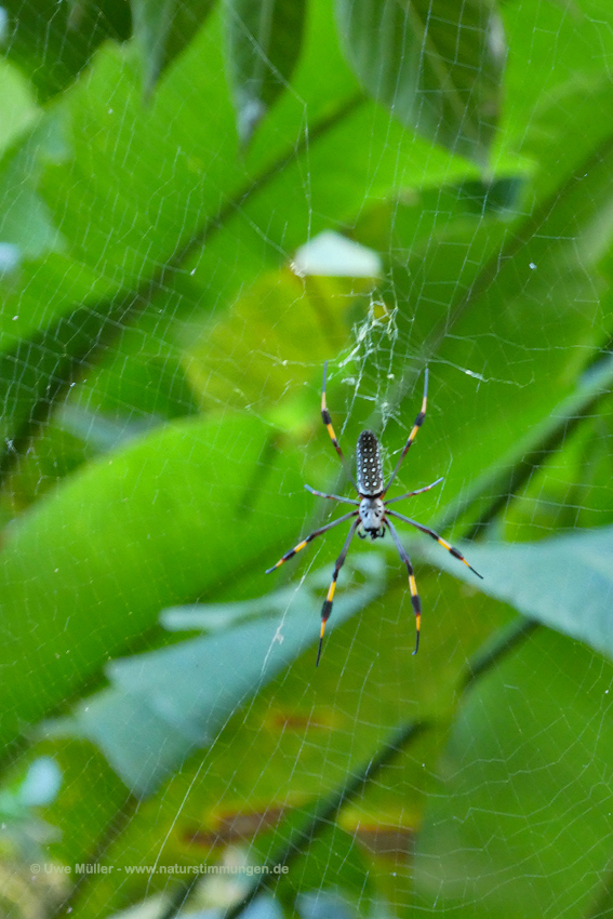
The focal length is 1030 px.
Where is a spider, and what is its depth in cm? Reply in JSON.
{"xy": [372, 508], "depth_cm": 29.0}
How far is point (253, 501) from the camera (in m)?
0.23
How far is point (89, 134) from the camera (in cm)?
23.5
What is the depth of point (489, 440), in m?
0.24
